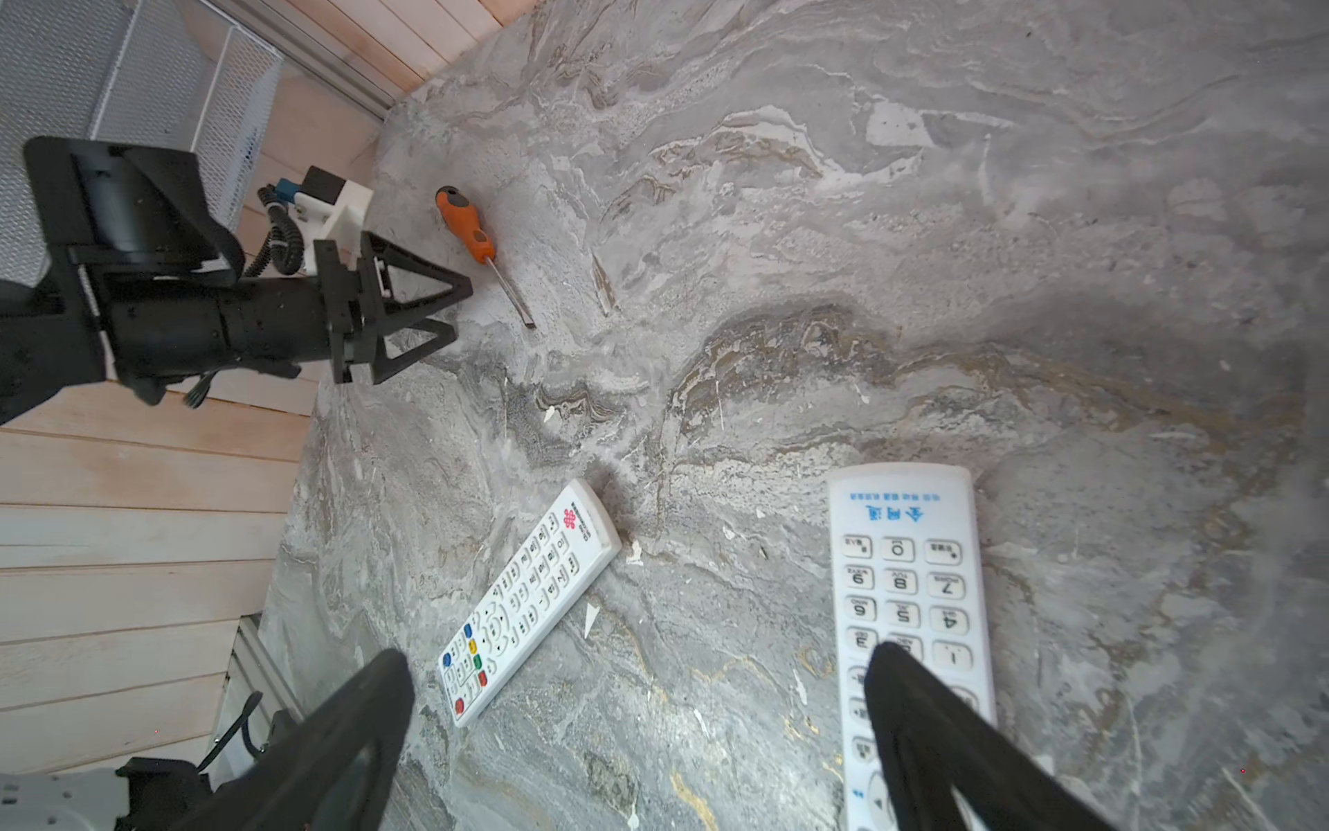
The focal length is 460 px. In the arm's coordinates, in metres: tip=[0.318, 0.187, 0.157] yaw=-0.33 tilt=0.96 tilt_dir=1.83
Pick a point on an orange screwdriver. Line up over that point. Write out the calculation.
Orange screwdriver: at (473, 230)
Going straight down, the gripper lands at: (830, 607)
Error right in the picture ≈ -0.266 m
Error up in the picture ≈ 0.280 m
Picture right, in the arm's axes = (cos(yaw), sin(yaw)) = (cos(-0.33), sin(-0.33)) = (0.946, -0.324)
Picture up, in the arm's axes = (-sin(yaw), cos(yaw)) = (0.324, 0.946)
Move = error right * picture right + error up * picture up = -0.266 * (0.946, -0.324) + 0.280 * (0.324, 0.946) = (-0.161, 0.351) m
New position = tip + move = (0.318, 0.187) + (-0.161, 0.351) = (0.157, 0.538) m
Length of the move = sqrt((-0.161)^2 + 0.351^2) = 0.386 m
Lined up to begin with (within 0.02 m)? 0.386 >= 0.02, so no
